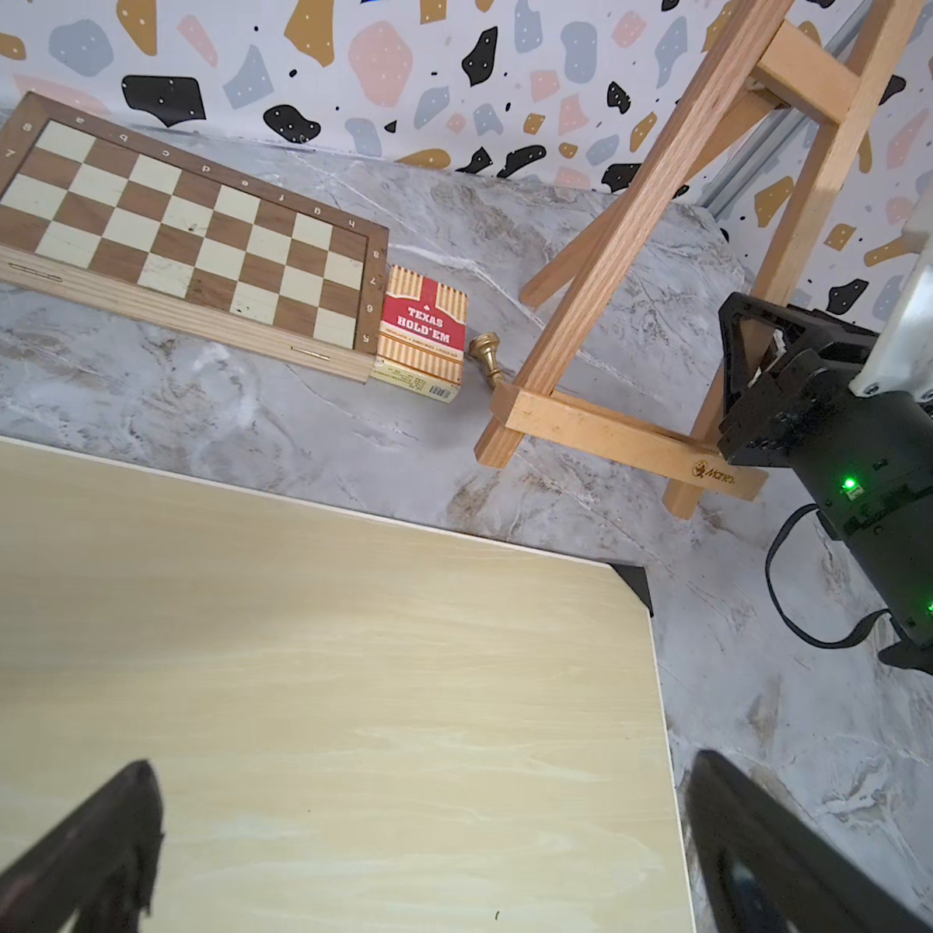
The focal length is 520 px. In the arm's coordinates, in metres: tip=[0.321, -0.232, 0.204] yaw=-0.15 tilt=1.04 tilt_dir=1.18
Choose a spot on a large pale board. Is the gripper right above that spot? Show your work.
Large pale board: at (382, 694)
Going straight down, the gripper lands at: (280, 797)
Error right in the image ≈ 0.048 m
Error up in the image ≈ 0.046 m
Image right, in the arm's axes = (cos(yaw), sin(yaw)) = (cos(-0.15), sin(-0.15)) = (0.989, -0.149)
Image up, in the arm's axes = (-sin(yaw), cos(yaw)) = (0.149, 0.989)
Move = error right × image right + error up × image up = 0.048 × (0.989, -0.149) + 0.046 × (0.149, 0.989) = (0.054, 0.038) m
Target = tip + move = (0.321, -0.232) + (0.054, 0.038) = (0.375, -0.194) m
Distance to move = √(0.054² + 0.038²) = 0.066 m
Lined up (within 0.02 m)? 0.066 ≥ 0.02, so no
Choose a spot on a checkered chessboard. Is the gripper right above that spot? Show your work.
Checkered chessboard: at (103, 208)
Going straight down, the gripper lands at: (280, 797)
Error right in the image ≈ -0.148 m
Error up in the image ≈ 0.284 m
Image right, in the arm's axes = (cos(yaw), sin(yaw)) = (cos(-0.15), sin(-0.15)) = (0.989, -0.149)
Image up, in the arm's axes = (-sin(yaw), cos(yaw)) = (0.149, 0.989)
Move = error right × image right + error up × image up = -0.148 × (0.989, -0.149) + 0.284 × (0.149, 0.989) = (-0.104, 0.303) m
Target = tip + move = (0.321, -0.232) + (-0.104, 0.303) = (0.217, 0.071) m
Distance to move = √((-0.104)² + 0.303²) = 0.320 m
Lined up (within 0.02 m)? 0.320 ≥ 0.02, so no
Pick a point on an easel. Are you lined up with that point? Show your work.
Easel: at (760, 50)
Going straight down, the gripper lands at: (280, 797)
Error right in the image ≈ 0.143 m
Error up in the image ≈ 0.277 m
Image right, in the arm's axes = (cos(yaw), sin(yaw)) = (cos(-0.15), sin(-0.15)) = (0.989, -0.149)
Image up, in the arm's axes = (-sin(yaw), cos(yaw)) = (0.149, 0.989)
Move = error right × image right + error up × image up = 0.143 × (0.989, -0.149) + 0.277 × (0.149, 0.989) = (0.183, 0.253) m
Target = tip + move = (0.321, -0.232) + (0.183, 0.253) = (0.504, 0.021) m
Distance to move = √(0.183² + 0.253²) = 0.312 m
Lined up (within 0.02 m)? 0.312 ≥ 0.02, so no
